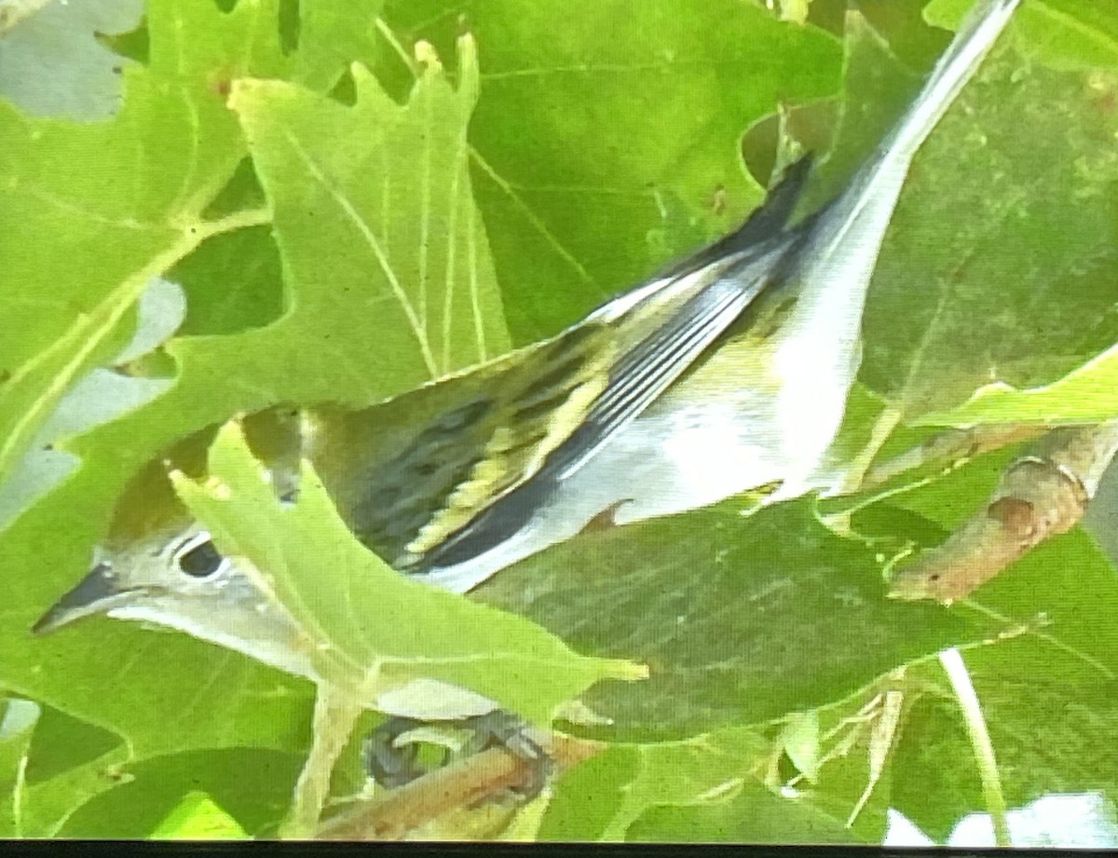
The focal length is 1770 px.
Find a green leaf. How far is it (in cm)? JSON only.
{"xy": [725, 616], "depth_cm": 18.7}
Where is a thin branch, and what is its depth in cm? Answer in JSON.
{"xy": [447, 792], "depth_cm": 18.5}
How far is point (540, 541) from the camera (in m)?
0.19
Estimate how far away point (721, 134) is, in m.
0.19
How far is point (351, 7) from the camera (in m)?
0.19
